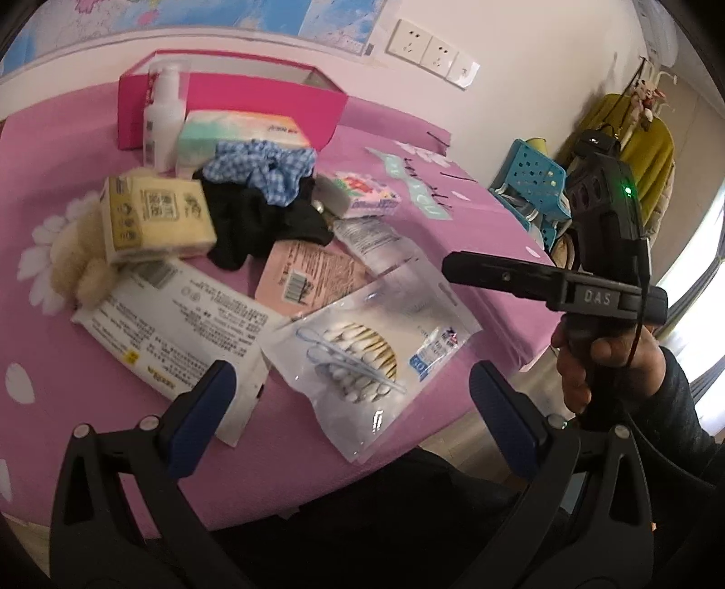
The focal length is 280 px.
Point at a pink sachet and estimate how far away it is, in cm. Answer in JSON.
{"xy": [313, 277], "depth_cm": 18.5}
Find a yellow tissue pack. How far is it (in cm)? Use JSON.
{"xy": [154, 218], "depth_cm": 13.2}
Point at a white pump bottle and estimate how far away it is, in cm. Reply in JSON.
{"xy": [161, 113], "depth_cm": 17.5}
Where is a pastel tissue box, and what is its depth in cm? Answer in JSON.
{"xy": [240, 132], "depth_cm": 21.2}
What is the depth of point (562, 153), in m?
0.881
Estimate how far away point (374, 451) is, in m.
0.133
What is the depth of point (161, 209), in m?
0.137
